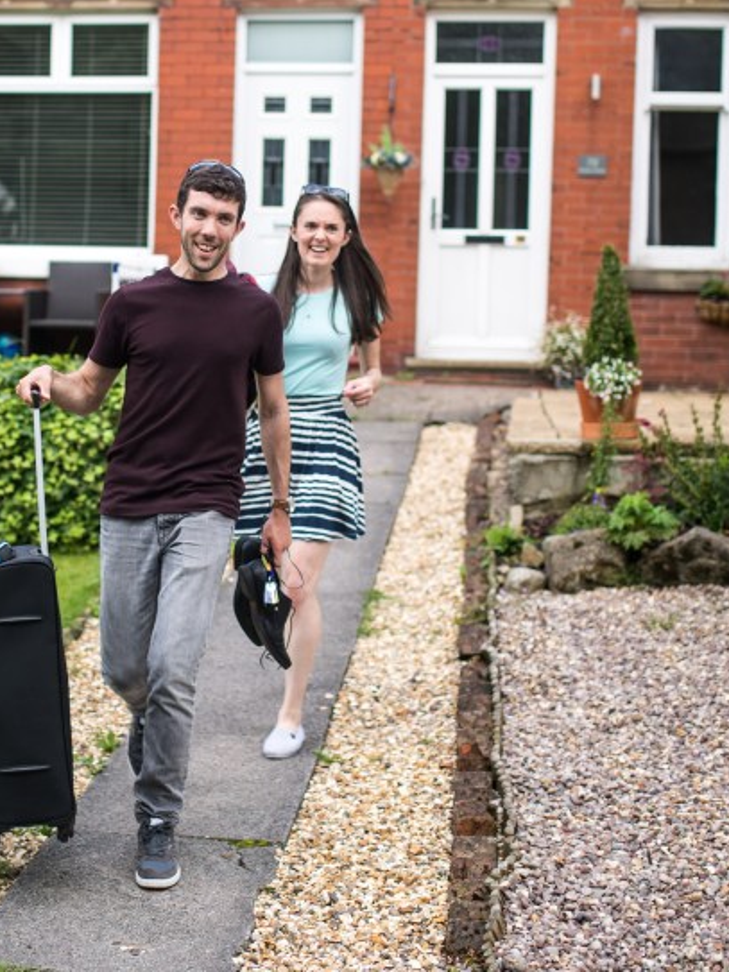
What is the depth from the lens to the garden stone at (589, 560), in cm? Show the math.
Opposite edges: (543, 564), (626, 564)
Physical size across the line of sight ≈ 34.0 cm
Apparent size = 626 − 543 = 83 px
Focal length ≈ 1500 px
Distance from the camera = focal length × physical size ÷ apparent size = 1500 × 34.0 ÷ 83 = 614.5 cm
